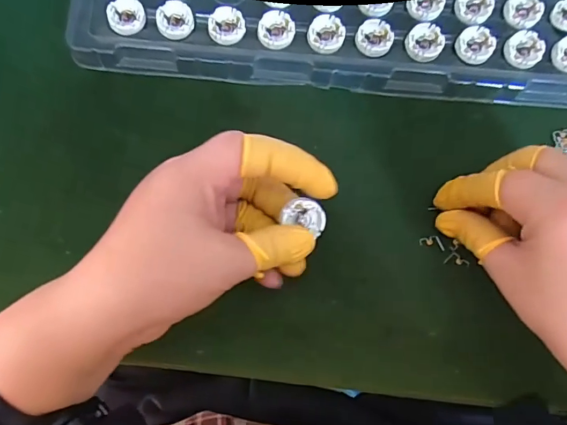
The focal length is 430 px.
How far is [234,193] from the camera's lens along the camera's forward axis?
0.753ft

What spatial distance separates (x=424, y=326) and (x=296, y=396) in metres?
0.121

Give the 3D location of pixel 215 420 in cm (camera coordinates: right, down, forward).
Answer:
(-4.1, 12.3, 25.1)

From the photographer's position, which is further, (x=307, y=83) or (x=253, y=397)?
(x=253, y=397)

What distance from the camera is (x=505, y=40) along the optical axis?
0.949ft

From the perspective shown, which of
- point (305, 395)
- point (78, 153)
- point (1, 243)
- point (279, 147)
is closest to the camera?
point (279, 147)

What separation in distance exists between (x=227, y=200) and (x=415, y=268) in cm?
12.2

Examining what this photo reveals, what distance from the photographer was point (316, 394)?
324 millimetres

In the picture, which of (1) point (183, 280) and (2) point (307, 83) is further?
(2) point (307, 83)

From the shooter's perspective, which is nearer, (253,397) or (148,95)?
(148,95)

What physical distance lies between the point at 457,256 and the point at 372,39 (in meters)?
0.144

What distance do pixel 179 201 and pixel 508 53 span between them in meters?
0.235

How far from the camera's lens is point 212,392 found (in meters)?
0.333

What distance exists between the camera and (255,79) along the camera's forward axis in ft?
0.891

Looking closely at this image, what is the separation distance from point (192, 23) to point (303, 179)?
135 mm

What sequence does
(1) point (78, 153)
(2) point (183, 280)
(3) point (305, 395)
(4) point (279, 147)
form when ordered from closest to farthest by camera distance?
(2) point (183, 280) < (4) point (279, 147) < (1) point (78, 153) < (3) point (305, 395)

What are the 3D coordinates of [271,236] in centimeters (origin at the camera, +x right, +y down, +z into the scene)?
(-0.6, 1.1, 20.6)

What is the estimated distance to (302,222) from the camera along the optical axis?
225 millimetres

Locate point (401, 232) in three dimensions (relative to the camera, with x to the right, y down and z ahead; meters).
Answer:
(0.071, 0.012, 0.269)

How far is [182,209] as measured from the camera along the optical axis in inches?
7.25

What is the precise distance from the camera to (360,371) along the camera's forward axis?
255mm

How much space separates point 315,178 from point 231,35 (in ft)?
0.392

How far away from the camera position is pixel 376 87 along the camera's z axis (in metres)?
0.279
